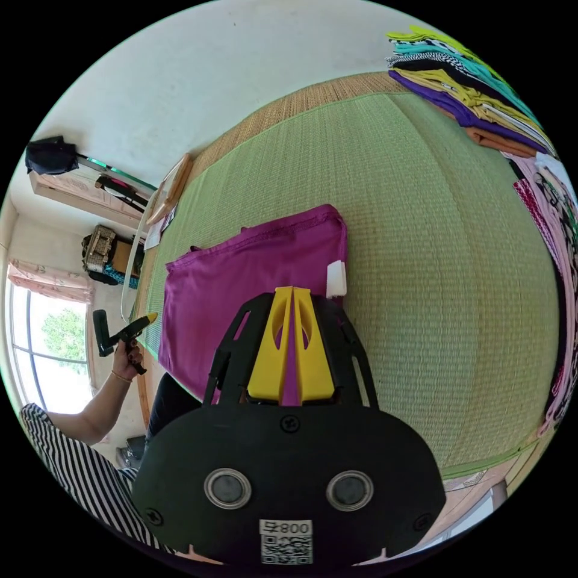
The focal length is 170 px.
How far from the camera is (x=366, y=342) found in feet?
0.647

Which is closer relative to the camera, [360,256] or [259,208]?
[360,256]

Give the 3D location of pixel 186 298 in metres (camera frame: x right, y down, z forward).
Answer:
(-0.300, 0.017, 0.427)

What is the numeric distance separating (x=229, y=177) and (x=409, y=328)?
0.613 meters

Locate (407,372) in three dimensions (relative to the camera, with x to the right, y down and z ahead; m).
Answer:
(0.141, 0.097, 0.163)

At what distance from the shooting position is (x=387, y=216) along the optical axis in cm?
20.8

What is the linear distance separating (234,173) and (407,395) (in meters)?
0.672

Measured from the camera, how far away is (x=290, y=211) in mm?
302

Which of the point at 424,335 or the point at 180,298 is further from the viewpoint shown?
the point at 180,298

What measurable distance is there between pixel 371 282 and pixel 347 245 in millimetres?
66

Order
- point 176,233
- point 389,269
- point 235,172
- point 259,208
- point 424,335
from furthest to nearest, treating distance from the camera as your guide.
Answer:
1. point 176,233
2. point 235,172
3. point 259,208
4. point 389,269
5. point 424,335

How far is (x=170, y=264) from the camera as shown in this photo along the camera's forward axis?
0.514m

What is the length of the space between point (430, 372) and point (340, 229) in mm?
229

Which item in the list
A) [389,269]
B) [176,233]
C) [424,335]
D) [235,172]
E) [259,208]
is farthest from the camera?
[176,233]

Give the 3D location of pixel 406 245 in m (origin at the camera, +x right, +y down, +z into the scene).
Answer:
(0.154, -0.063, 0.190)

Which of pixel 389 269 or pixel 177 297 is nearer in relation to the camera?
pixel 389 269

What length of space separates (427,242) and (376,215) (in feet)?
0.278

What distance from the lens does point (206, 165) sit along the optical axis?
606mm

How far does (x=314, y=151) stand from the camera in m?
0.300

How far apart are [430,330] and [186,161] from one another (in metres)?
1.244

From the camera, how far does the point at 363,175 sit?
0.236 m

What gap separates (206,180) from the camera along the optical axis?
55.2 centimetres

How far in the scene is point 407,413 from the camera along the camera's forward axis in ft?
0.482
